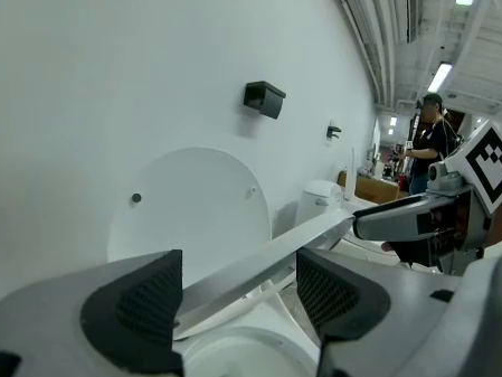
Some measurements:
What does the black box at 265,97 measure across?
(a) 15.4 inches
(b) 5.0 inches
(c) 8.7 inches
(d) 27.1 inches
(b) 5.0 inches
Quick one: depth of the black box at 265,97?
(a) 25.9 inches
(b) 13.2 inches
(a) 25.9 inches
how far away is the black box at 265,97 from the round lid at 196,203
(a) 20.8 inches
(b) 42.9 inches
(a) 20.8 inches
